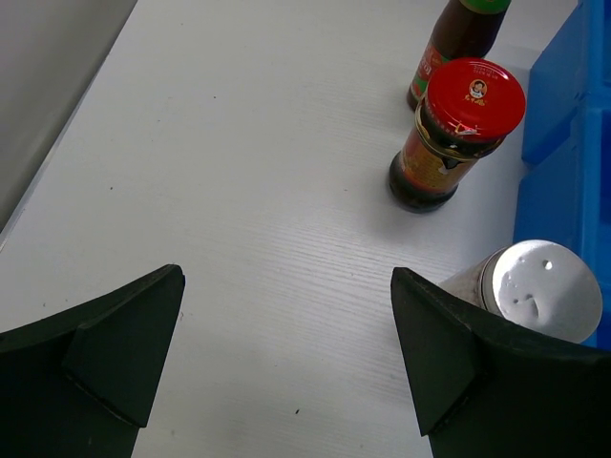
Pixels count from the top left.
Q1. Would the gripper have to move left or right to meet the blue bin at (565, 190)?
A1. right

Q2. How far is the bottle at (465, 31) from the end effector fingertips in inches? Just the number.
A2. 10.8

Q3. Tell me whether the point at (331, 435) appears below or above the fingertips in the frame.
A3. below

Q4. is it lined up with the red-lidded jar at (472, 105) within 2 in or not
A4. no

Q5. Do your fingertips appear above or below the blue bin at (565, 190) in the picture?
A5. below

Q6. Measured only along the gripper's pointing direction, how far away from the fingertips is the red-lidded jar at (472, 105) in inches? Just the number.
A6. 5.5

